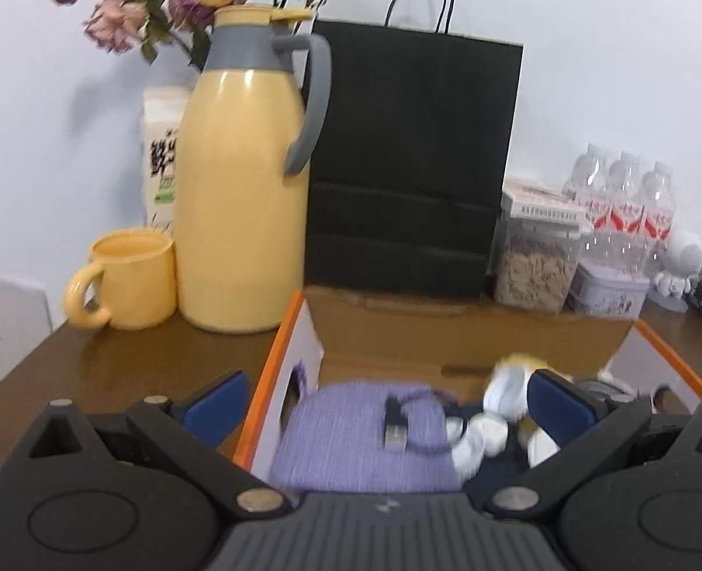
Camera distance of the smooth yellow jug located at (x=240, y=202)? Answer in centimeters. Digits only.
38.5
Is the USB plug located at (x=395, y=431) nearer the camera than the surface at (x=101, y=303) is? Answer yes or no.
Yes
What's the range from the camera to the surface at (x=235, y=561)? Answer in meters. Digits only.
0.047
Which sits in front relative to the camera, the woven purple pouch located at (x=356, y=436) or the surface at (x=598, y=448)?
surface at (x=598, y=448)
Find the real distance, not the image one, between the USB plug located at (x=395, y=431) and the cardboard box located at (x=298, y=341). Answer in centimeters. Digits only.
11.4
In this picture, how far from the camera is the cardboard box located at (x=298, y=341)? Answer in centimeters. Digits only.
33.2
